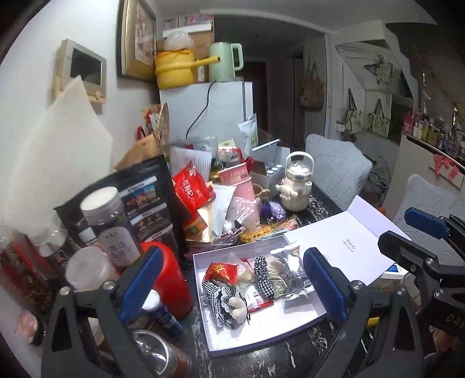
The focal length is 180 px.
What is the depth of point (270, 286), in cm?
32.0
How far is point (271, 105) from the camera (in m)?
3.378
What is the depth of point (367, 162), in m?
0.492
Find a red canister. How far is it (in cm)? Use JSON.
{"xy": [168, 279], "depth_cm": 24.1}
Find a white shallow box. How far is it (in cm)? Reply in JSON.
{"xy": [261, 334], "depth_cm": 25.7}
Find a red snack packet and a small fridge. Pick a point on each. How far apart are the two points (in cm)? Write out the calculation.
Red snack packet: pixel (220, 270), depth: about 31.4 cm
Small fridge: pixel (220, 113), depth: about 89.4 cm
Gap across the image: about 58.9 cm
Depth gap = 89.4 - 31.4 = 58.0 cm
Distance = sqrt(gap across the image^2 + depth gap^2) = sqrt(58.9^2 + 58.0^2) = 82.7 cm
